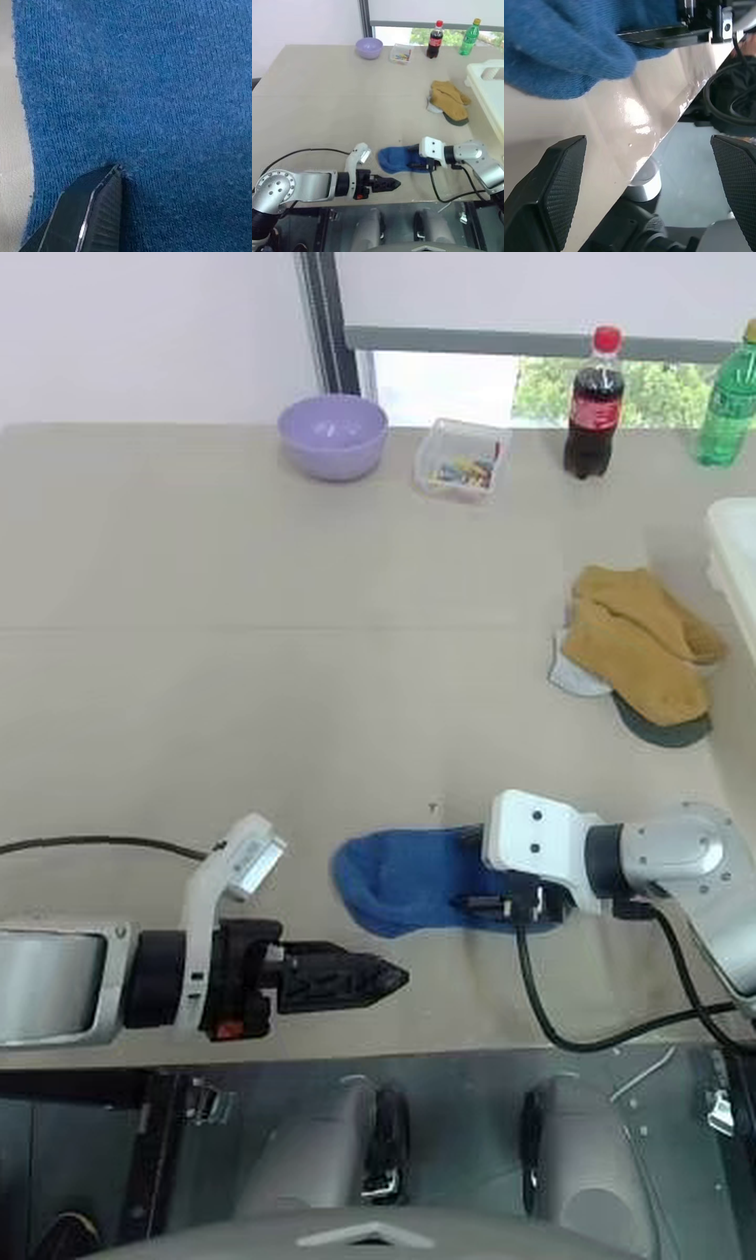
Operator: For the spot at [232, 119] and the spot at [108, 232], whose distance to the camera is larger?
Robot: The spot at [232, 119].
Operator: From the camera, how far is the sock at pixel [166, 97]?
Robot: 10.4 centimeters.
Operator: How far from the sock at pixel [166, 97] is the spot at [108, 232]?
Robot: 4.0 centimeters.
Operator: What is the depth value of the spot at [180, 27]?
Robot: 11.1 centimeters.
